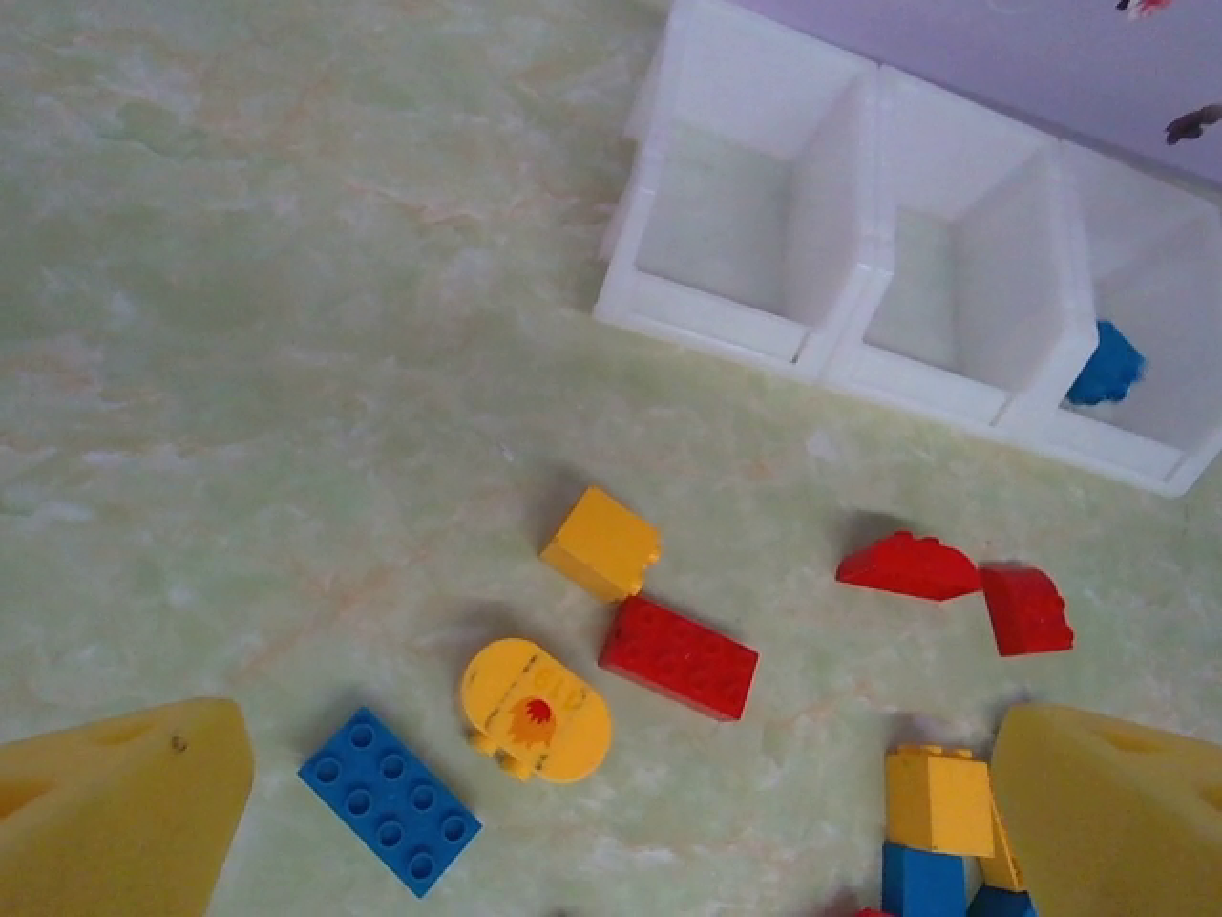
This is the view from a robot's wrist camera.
Sweeping across the image from its left edge, which of the blue brick at [375, 784] or the yellow cube at [940, 801] would the gripper draw level with first?
the blue brick

Gust hitting the yellow cube at [940, 801] on its centre-facing side: would it move right or left in the photo?
right

If this photo were mirrored left-to-right, would the blue brick at [375, 784] then appear to the left of the red block at [655, 648]?
no

